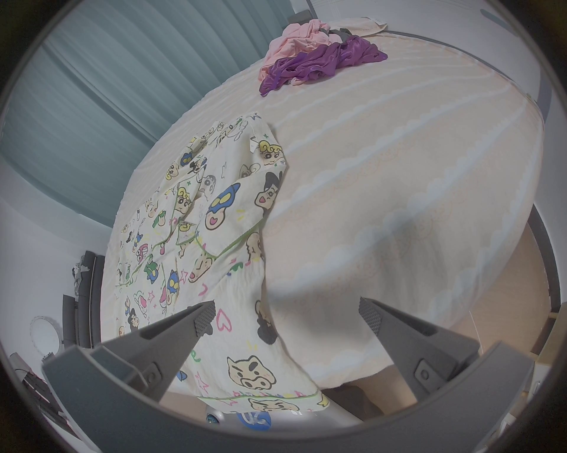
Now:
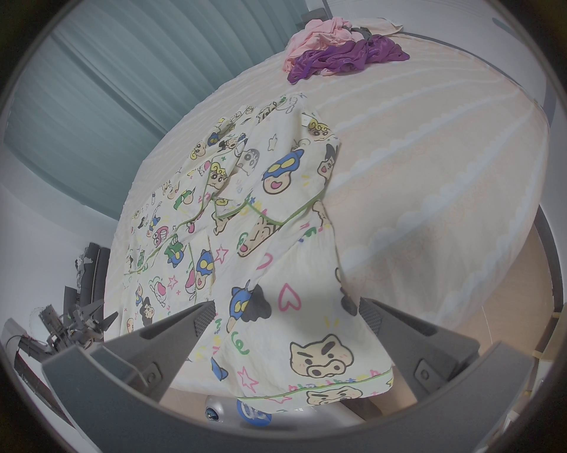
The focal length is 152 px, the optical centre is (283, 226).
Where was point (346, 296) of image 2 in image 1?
[265, 326]
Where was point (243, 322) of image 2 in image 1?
hidden
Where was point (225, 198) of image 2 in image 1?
[189, 223]
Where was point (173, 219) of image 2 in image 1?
[151, 238]
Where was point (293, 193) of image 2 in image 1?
[226, 229]
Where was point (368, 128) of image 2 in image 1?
[319, 147]
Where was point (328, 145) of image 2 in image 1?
[268, 174]
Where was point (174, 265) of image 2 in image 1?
[151, 282]
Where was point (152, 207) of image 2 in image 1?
[138, 223]
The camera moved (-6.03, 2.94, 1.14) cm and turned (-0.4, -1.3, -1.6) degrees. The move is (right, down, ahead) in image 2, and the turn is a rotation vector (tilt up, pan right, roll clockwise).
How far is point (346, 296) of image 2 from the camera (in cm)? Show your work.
In image 1: (265, 326)
Lens distortion: too large to triangulate
Depth: about 9.8 cm
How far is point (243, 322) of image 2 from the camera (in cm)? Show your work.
In image 1: hidden, so can't triangulate
Depth: about 12.4 cm
